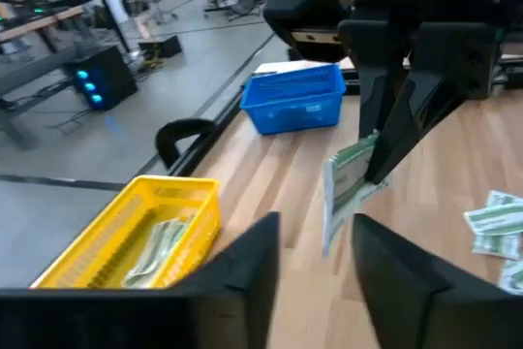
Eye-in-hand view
Question: Hey, how wide's the blue bin?
[A] 68.5 centimeters
[B] 31.8 centimeters
[C] 14.8 centimeters
Answer: C

